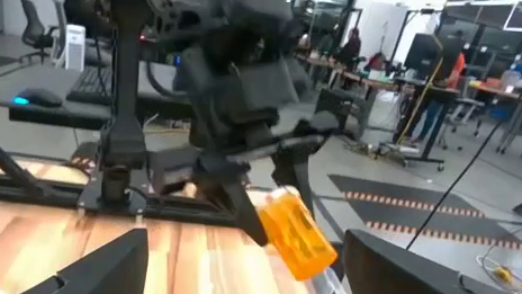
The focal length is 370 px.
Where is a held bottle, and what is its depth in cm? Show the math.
Position in the image: (297, 234)
Edge pixels: (268, 195), (318, 272)
Span in pixels = √((318 − 268)² + (272 − 195)²) = 92 px
Real span ≈ 7.2 cm
Distance from the camera = focal length × real span / span in pixels = 370 × 7.2 / 92 = 29.0 cm
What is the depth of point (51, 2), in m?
5.47
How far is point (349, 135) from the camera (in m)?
4.82
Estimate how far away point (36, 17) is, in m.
5.19
